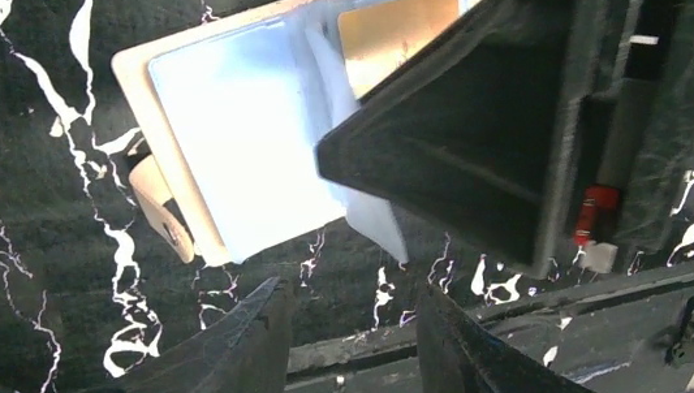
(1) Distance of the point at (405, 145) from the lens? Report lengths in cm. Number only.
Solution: 16.1
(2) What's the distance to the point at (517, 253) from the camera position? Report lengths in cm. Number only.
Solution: 14.6
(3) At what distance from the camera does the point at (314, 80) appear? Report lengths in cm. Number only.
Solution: 23.5
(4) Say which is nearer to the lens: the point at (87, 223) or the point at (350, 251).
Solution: point at (87, 223)
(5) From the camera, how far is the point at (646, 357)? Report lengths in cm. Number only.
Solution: 45.7
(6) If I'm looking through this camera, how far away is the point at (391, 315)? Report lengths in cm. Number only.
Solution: 32.6
